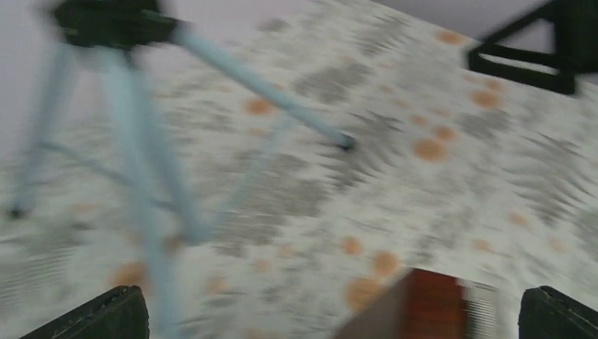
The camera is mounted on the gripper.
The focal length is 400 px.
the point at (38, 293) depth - 15.2 inches
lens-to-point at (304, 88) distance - 23.1 inches
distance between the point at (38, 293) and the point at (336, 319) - 11.0 inches
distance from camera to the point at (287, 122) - 21.2 inches
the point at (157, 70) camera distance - 23.9 inches
